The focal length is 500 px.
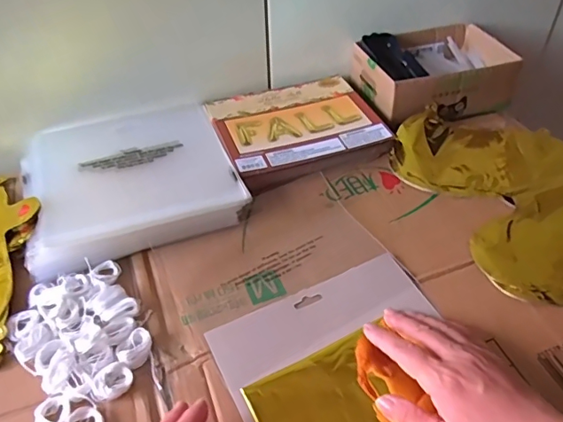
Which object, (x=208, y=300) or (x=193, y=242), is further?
(x=193, y=242)

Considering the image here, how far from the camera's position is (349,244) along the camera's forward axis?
20.04 inches

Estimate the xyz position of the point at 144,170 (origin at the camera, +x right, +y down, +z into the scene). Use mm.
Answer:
(-154, -46, 570)

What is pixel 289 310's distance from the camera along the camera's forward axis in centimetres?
45.5

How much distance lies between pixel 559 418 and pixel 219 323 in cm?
26.7

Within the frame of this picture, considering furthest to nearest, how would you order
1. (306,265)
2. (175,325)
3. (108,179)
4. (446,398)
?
1. (108,179)
2. (306,265)
3. (175,325)
4. (446,398)

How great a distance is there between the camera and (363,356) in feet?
1.358

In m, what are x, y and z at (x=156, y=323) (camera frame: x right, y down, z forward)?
(-0.111, 0.100, 0.449)

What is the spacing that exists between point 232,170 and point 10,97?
0.298 metres

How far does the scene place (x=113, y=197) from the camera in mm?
537

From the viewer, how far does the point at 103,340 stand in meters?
0.424

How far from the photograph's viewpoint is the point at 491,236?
0.510 metres

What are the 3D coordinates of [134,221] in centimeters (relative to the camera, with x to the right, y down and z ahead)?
(-14.6, 1.0, 50.2)

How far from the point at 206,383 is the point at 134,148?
31.1 centimetres

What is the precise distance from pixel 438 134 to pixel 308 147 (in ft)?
0.577

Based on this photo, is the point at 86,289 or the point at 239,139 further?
the point at 239,139

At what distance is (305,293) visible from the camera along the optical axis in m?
0.468

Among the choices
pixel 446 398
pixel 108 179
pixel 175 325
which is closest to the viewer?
pixel 446 398

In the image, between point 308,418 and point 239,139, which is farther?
point 239,139

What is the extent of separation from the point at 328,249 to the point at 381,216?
7.6 centimetres

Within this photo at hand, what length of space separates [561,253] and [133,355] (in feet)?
1.351

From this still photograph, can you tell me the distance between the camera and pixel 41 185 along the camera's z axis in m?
0.560

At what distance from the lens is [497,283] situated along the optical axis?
47.3 cm
